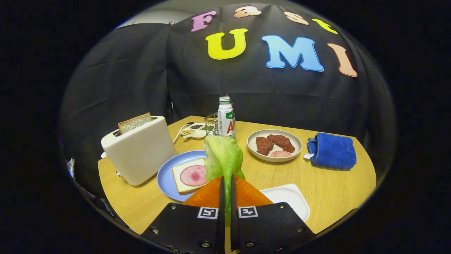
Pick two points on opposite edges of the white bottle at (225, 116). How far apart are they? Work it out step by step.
Actual size ≈ 6.2 cm
Edges: (217, 116), (235, 116)
Apparent size = 235 − 217 = 18 px
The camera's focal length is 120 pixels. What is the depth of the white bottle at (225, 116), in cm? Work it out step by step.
Distance from the camera = focal length × actual size / apparent size = 120 × 6.2 / 18 = 41.3 cm
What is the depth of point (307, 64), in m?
0.418
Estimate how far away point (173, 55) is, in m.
0.689
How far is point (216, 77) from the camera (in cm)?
66.8
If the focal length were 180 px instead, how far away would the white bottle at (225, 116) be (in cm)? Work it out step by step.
Distance from the camera = focal length × actual size / apparent size = 180 × 6.2 / 18 = 62.0 cm
